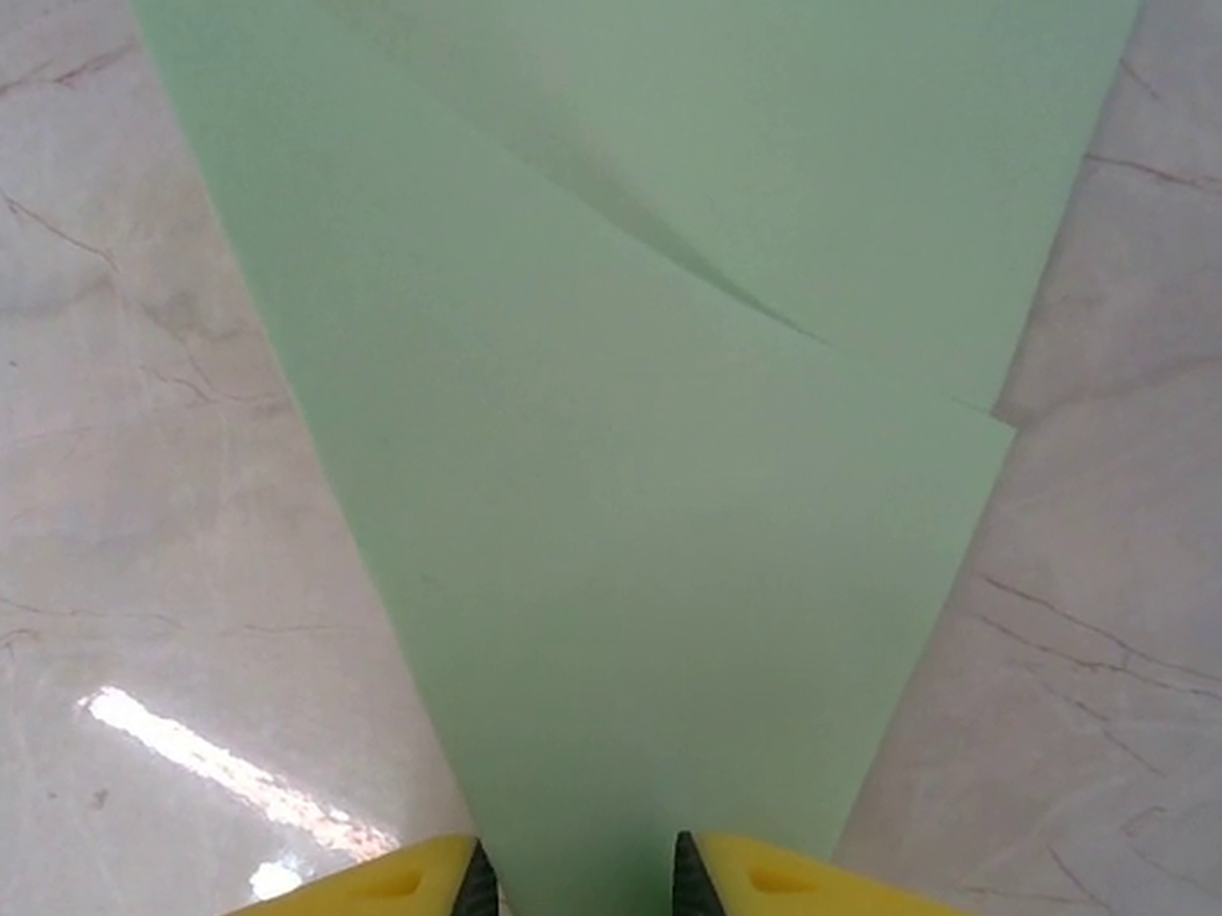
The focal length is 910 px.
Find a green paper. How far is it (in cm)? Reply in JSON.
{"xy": [659, 532], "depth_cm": 10.6}
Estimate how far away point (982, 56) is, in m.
0.100
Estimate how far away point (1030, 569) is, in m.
0.101
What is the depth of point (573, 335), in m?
0.107
